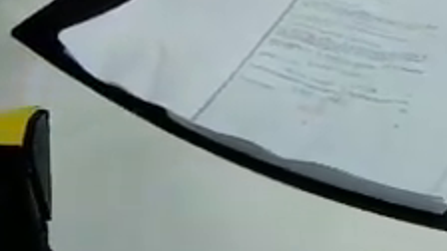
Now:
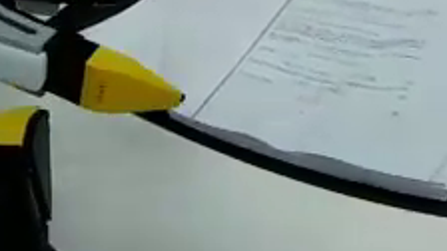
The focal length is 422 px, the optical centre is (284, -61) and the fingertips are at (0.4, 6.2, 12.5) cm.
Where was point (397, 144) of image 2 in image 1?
[398, 157]
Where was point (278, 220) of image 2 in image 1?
[277, 226]
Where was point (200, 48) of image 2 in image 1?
[200, 49]
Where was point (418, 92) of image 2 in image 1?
[418, 106]
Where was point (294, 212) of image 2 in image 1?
[293, 218]
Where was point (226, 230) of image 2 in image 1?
[225, 234]
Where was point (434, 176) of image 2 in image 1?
[432, 189]
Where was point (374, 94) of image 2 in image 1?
[375, 106]
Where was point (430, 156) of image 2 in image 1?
[429, 169]
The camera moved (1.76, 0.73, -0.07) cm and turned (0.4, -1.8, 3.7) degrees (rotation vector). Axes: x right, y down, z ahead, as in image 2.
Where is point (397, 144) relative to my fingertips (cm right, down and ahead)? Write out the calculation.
In image 1: (398, 157)
Lens distortion: too large to triangulate
Estimated depth: about 22.9 cm
Right of the camera: about 6.9 cm
Down from the camera: about 12.5 cm
Offset = (right, down, depth) - fingertips = (6.9, 12.5, 22.9) - (0.4, 6.2, 12.5) = (6.5, 6.3, 10.4) cm
Would the fingertips close on that exact spot? no
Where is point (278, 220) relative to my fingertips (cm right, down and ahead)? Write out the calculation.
In image 1: (277, 226)
Lens distortion: too large to triangulate
Estimated depth: about 20.8 cm
Right of the camera: about -0.4 cm
Down from the camera: about 16.5 cm
Offset = (right, down, depth) - fingertips = (-0.4, 16.5, 20.8) - (0.4, 6.2, 12.5) = (-0.8, 10.3, 8.3) cm
Would the fingertips close on that exact spot? no
